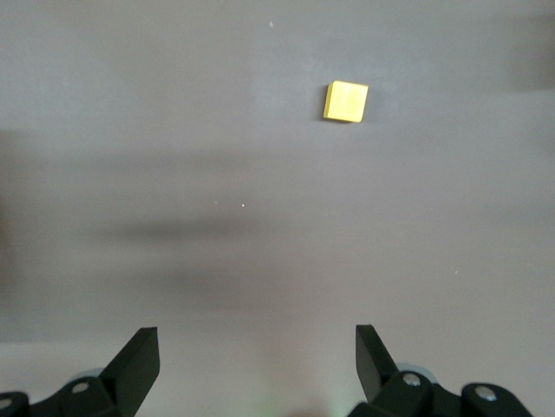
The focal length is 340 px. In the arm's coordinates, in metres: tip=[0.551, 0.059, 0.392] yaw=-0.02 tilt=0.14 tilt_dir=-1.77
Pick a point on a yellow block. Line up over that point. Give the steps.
Yellow block: pixel (345, 99)
Spot straight below the gripper: (276, 185)
Gap right in the picture ≈ 0.100 m
Gap up in the picture ≈ 0.131 m
Picture right, in the arm's axes = (cos(yaw), sin(yaw)) = (cos(-0.02), sin(-0.02)) = (1.000, -0.020)
Picture up, in the arm's axes = (-sin(yaw), cos(yaw)) = (0.020, 1.000)
Move = gap right * picture right + gap up * picture up = 0.100 * (1.000, -0.020) + 0.131 * (0.020, 1.000) = (0.103, 0.129) m
Target = tip + move = (0.551, 0.059) + (0.103, 0.129) = (0.654, 0.188) m
Length of the move = sqrt(0.103^2 + 0.129^2) = 0.165 m
Lined up to begin with (within 0.02 m)? 0.165 >= 0.02, so no
